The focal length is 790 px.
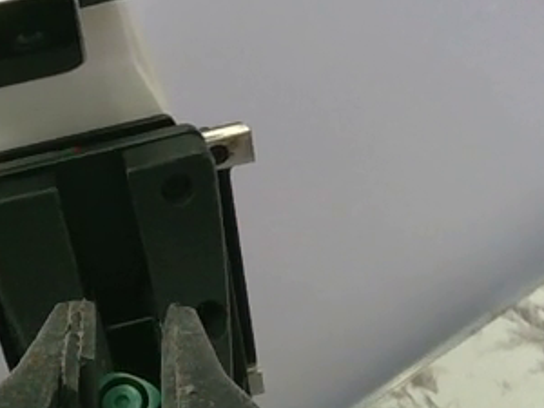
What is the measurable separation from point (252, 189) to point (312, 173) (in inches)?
2.46

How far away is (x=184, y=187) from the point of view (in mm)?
188

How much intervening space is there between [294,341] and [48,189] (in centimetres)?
68.3

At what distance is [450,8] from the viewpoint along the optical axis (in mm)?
793

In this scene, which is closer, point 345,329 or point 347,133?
point 347,133

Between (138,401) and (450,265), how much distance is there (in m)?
0.78

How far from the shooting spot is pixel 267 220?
0.79m

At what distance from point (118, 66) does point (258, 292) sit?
63.3 cm

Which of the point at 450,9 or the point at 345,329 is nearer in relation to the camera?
the point at 450,9

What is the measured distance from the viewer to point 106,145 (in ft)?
0.62

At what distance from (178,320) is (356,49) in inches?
26.42

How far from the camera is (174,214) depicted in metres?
0.19

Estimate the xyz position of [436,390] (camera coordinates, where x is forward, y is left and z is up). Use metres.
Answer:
(0.761, -0.151, -0.175)

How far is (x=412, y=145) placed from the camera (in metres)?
0.82

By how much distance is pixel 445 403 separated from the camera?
0.74 m

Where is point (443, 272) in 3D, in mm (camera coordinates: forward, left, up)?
(872, -179, -74)

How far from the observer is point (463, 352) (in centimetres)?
78.7

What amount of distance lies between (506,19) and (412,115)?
0.13 m

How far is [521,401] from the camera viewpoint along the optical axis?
0.70 meters

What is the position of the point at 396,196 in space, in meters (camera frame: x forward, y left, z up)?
(0.830, -0.123, 0.007)
